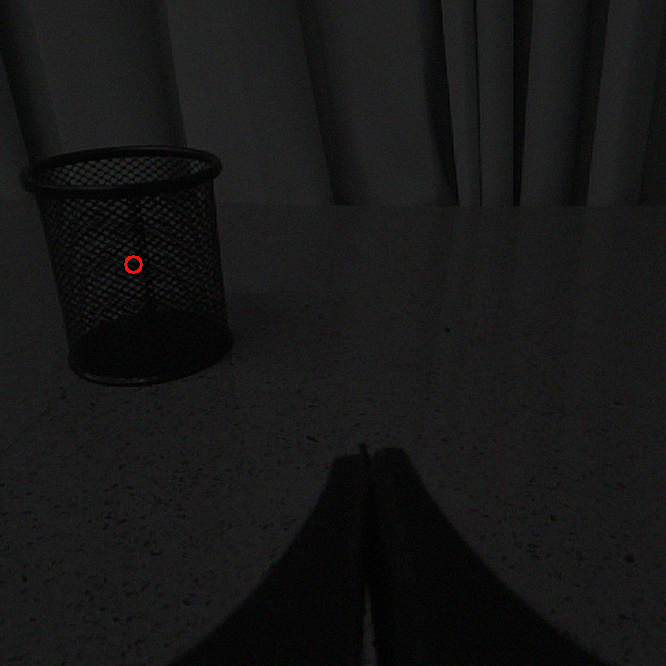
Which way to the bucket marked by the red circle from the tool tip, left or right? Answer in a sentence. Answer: To line up with the bucket marked by the red circle, the gripper must shift left.
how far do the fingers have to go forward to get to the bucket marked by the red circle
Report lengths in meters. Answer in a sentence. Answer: The along-axis distance from the fingertips to the bucket marked by the red circle works out to 0.193 metres.
